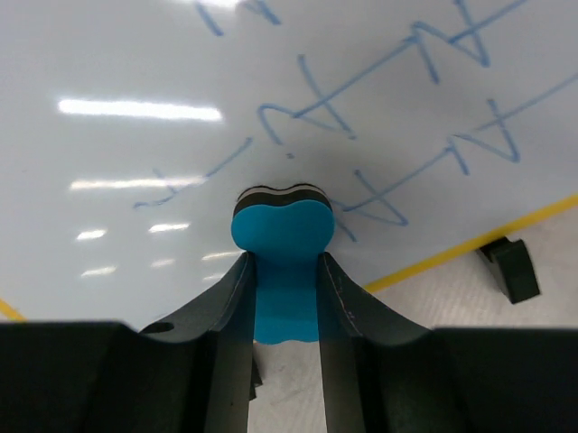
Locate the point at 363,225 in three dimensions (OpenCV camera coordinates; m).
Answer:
(0.033, 0.002, 0.158)

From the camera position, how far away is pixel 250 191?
146mm

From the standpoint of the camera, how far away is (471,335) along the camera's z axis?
35 mm

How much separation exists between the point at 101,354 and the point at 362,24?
0.403ft

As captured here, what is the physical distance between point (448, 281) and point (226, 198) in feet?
0.39

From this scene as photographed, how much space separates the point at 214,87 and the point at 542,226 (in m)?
0.16

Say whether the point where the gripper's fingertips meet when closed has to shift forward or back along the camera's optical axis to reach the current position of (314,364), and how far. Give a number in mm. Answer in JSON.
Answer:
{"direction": "forward", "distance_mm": 52}

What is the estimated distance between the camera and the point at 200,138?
0.14 metres

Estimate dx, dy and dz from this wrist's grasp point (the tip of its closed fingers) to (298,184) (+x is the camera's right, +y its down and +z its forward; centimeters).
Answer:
(0.5, -3.3, -0.1)

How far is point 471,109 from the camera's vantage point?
5.26 inches

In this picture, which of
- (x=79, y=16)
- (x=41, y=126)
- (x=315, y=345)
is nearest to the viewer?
(x=79, y=16)

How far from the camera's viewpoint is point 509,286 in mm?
155

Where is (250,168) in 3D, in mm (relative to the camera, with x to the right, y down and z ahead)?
(-16, -21, 140)

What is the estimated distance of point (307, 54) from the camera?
12.1cm

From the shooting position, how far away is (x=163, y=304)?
18.7cm

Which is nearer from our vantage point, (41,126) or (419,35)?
(419,35)

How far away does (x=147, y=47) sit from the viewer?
11.9cm

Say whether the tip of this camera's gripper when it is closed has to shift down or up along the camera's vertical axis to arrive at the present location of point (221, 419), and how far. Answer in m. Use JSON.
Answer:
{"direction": "down", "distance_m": 0.026}

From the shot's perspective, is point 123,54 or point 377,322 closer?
point 377,322

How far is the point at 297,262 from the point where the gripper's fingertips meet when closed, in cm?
0.5

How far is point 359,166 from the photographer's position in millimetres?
145

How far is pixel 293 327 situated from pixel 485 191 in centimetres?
10.5

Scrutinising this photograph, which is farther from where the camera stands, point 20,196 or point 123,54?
point 20,196

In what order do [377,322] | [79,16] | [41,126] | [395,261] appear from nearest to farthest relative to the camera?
[377,322]
[79,16]
[41,126]
[395,261]

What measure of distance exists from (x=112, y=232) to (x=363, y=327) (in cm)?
13.5

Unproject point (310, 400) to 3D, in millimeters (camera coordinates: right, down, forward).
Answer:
(12, 102, 200)

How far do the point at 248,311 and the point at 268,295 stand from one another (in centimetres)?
4.6
